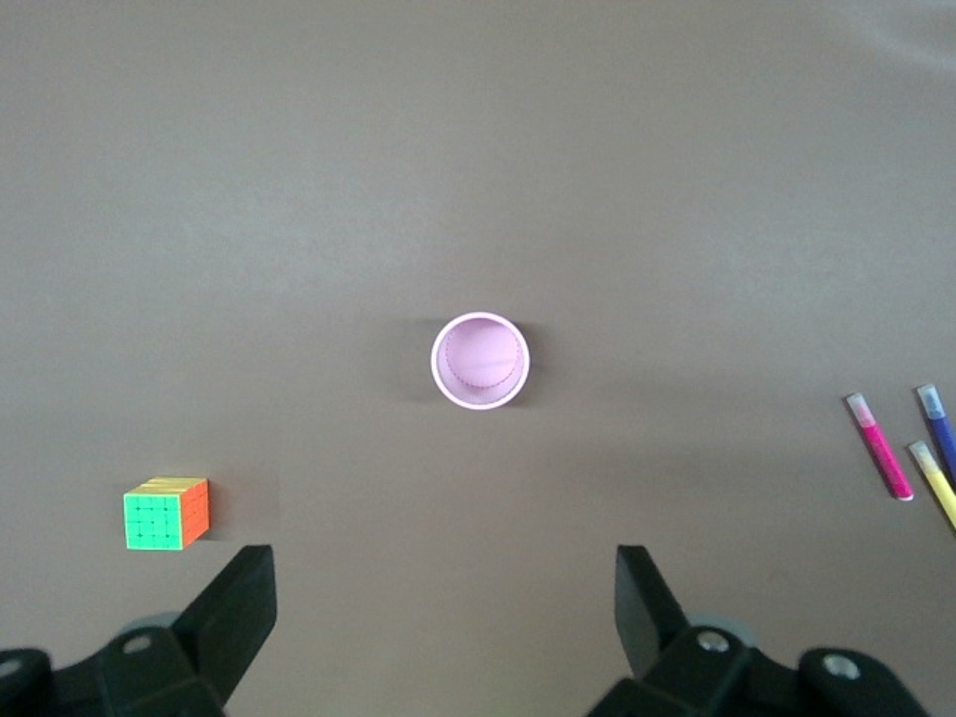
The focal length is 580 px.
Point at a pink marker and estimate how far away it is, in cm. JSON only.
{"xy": [871, 429], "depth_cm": 62.1}
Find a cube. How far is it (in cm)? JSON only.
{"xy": [165, 511], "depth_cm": 59.4}
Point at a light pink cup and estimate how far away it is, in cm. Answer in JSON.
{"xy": [480, 351], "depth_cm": 62.5}
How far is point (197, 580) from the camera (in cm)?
66.5
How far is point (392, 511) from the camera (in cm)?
65.1
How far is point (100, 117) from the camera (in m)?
0.609
